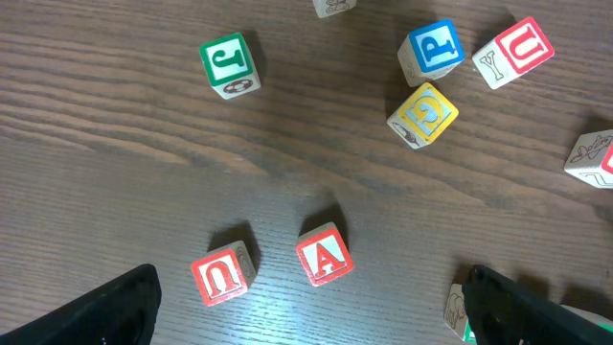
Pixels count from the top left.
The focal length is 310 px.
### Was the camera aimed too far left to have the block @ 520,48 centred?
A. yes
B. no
A. yes

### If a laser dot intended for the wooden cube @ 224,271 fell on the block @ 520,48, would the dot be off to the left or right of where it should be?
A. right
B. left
A. right

